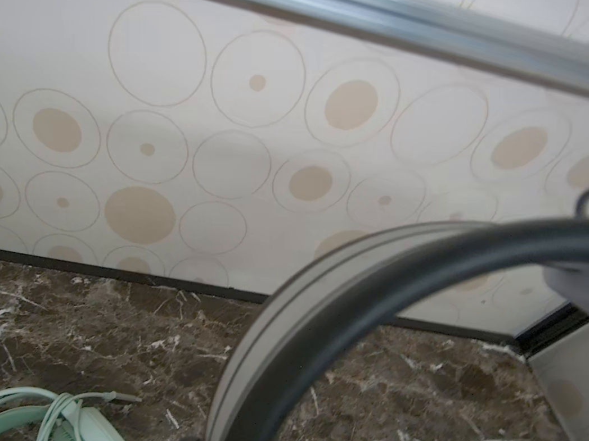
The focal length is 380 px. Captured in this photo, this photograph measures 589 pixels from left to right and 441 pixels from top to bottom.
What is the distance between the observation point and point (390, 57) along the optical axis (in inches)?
17.22

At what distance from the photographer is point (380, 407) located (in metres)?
0.58

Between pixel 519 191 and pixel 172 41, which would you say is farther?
pixel 519 191

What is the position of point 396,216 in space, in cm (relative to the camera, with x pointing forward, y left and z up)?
(59.8, -14.0, 0.3)

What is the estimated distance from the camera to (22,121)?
1.329 feet

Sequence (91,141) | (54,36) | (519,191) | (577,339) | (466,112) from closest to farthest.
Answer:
(54,36)
(91,141)
(466,112)
(519,191)
(577,339)

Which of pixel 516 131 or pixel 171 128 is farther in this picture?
pixel 516 131

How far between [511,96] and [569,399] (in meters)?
0.56

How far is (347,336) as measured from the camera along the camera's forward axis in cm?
6.5

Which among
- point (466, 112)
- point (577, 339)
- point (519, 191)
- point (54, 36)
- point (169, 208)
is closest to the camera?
point (54, 36)

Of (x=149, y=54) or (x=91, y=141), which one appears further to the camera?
(x=91, y=141)

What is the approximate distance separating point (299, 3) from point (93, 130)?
0.27 meters

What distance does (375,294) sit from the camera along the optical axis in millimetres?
68

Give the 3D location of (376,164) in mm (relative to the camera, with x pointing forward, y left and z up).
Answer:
(531, -99, 67)

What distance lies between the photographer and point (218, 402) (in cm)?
7.7

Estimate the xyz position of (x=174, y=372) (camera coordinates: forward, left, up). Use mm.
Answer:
(488, 165, -196)

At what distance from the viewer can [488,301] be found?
2.495 ft

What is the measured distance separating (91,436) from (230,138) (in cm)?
34.4

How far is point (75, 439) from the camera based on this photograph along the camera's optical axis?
31.0cm

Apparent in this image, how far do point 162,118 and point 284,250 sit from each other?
0.914 ft

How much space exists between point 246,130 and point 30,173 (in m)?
0.30

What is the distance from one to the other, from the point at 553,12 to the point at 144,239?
53.0 cm

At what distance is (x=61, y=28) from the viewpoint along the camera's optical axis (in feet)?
1.16
